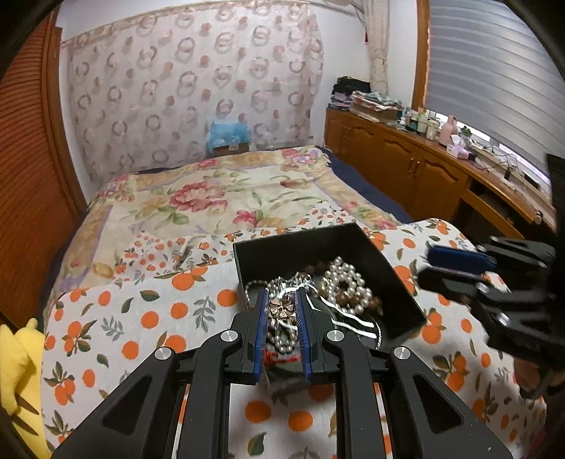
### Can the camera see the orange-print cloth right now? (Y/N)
Y

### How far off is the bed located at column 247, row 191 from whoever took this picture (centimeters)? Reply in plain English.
Along the camera's viewing axis, the bed located at column 247, row 191 is 94.0 centimetres out.

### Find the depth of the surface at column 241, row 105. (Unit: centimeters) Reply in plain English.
The depth at the surface at column 241, row 105 is 160.6 centimetres.

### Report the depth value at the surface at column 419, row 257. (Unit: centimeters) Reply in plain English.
From the viewpoint of this photo, the surface at column 419, row 257 is 26.1 centimetres away.

